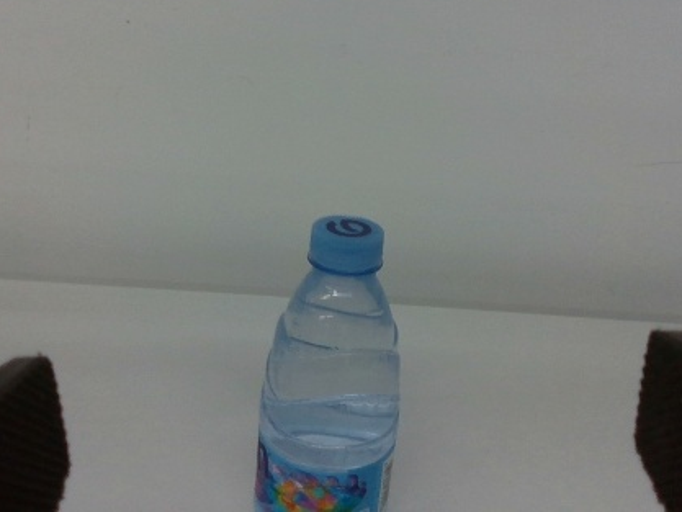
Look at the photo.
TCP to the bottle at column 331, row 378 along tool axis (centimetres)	20.2
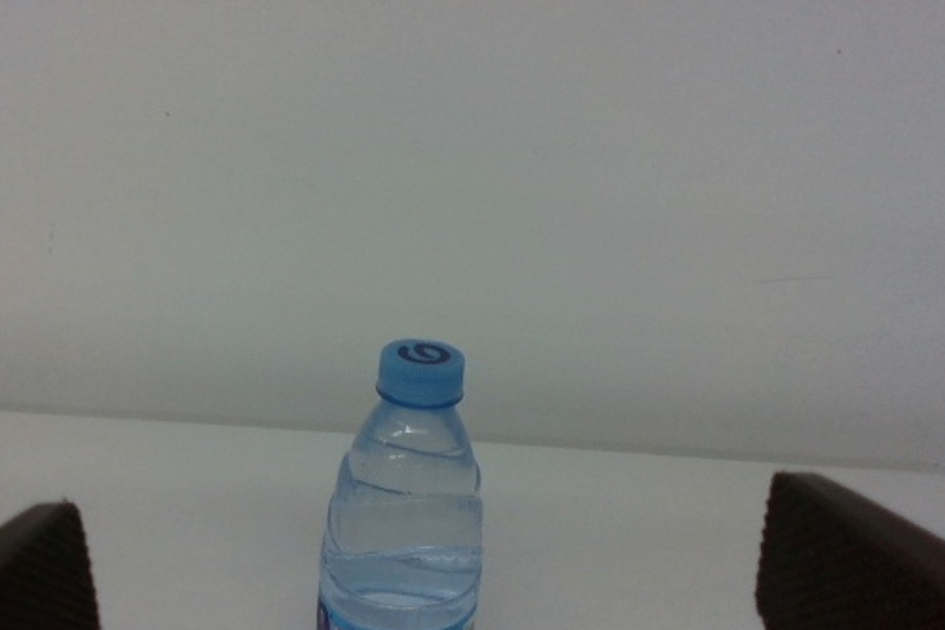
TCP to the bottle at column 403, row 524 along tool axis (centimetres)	20.2
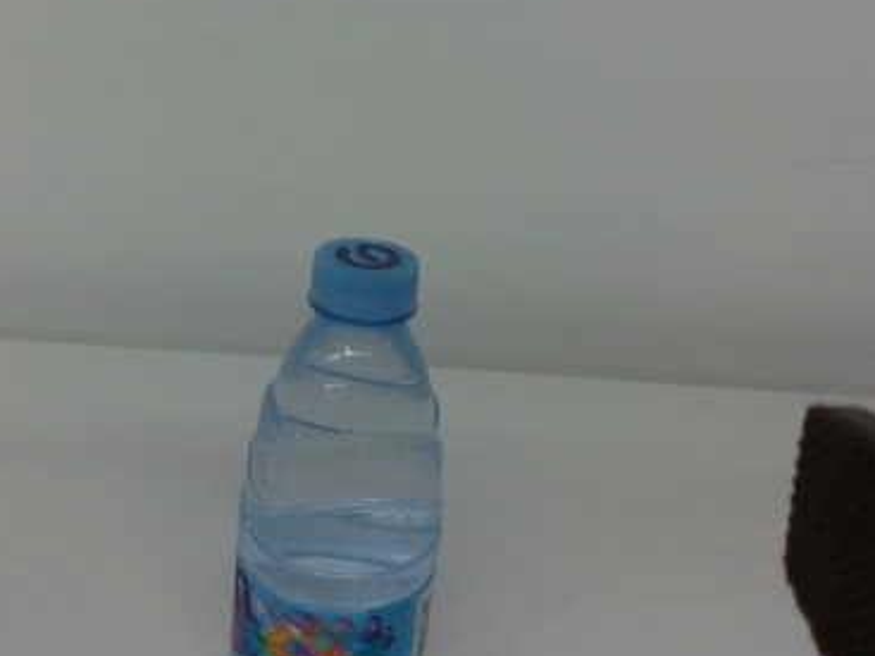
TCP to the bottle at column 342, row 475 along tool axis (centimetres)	20.0
